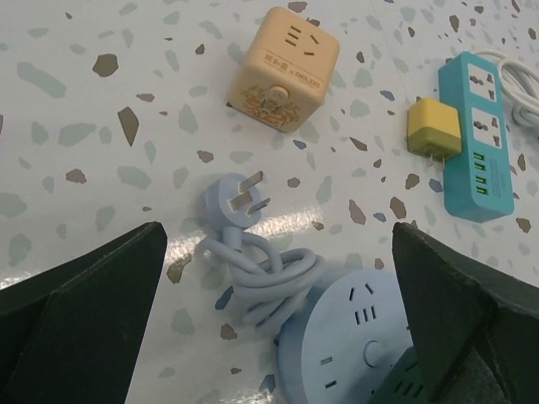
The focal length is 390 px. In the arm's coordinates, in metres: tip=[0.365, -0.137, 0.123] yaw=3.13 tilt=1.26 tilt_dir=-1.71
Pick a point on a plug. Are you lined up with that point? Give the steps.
Plug: at (233, 203)
Spot straight below the gripper: (225, 264)
Error right in the image ≈ 0.003 m
Error up in the image ≈ 0.037 m
Image right, in the arm's axes = (cos(yaw), sin(yaw)) = (cos(3.13), sin(3.13)) = (-1.000, 0.012)
Image up, in the arm's axes = (-sin(yaw), cos(yaw)) = (-0.012, -1.000)
Move = error right × image right + error up × image up = 0.003 × (-1.000, 0.012) + 0.037 × (-0.012, -1.000) = (-0.003, -0.037) m
New position = tip + move = (0.365, -0.137) + (-0.003, -0.037) = (0.362, -0.174) m
Length of the move = √((-0.003)² + (-0.037)²) = 0.037 m
Lined up (within 0.02 m)? 0.037 ≥ 0.02, so no
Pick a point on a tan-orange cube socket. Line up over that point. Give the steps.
Tan-orange cube socket: at (280, 86)
Spot straight below the gripper: (225, 264)
Error right in the image ≈ 0.022 m
Error up in the image ≈ 0.107 m
Image right, in the arm's axes = (cos(yaw), sin(yaw)) = (cos(3.13), sin(3.13)) = (-1.000, 0.012)
Image up, in the arm's axes = (-sin(yaw), cos(yaw)) = (-0.012, -1.000)
Move = error right × image right + error up × image up = 0.022 × (-1.000, 0.012) + 0.107 × (-0.012, -1.000) = (-0.023, -0.107) m
New position = tip + move = (0.365, -0.137) + (-0.023, -0.107) = (0.342, -0.244) m
Length of the move = √((-0.023)² + (-0.107)²) = 0.109 m
Lined up already (within 0.02 m)? 0.109 ≥ 0.02, so no
